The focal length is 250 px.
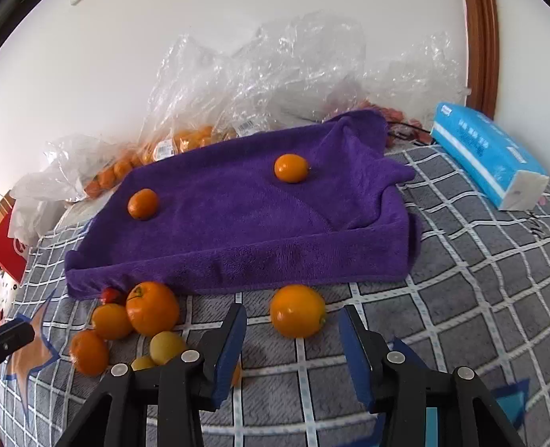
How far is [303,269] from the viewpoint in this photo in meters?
0.16

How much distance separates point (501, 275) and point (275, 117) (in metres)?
0.33

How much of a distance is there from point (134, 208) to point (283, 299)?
22.6 centimetres

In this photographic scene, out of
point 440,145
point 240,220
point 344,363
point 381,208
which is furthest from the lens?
point 440,145

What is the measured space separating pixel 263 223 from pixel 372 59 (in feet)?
1.30

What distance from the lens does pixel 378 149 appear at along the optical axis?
0.931ft

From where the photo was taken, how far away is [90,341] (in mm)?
139

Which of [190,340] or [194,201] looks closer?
[190,340]

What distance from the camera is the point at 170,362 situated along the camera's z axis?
68 millimetres

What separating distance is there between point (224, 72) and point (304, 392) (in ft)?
1.44

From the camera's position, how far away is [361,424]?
93 mm

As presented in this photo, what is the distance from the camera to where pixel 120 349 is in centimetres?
15.5

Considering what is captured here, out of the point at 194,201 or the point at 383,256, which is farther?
the point at 194,201

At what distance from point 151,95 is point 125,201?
8.17 inches

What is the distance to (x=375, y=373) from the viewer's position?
0.06 metres

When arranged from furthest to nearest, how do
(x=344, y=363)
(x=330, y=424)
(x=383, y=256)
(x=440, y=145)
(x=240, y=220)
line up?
(x=440, y=145), (x=240, y=220), (x=383, y=256), (x=344, y=363), (x=330, y=424)

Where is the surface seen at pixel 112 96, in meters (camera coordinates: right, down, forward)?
(-0.367, -0.295, 0.406)

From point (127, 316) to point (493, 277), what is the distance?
11.48 inches

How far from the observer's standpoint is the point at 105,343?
153 millimetres

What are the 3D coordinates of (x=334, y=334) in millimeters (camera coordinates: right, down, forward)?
(37, 69, 139)

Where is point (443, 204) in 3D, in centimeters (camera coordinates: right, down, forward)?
(16.4, -2.3, 19.9)

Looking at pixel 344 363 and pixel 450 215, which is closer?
pixel 344 363

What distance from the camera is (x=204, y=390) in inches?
2.39
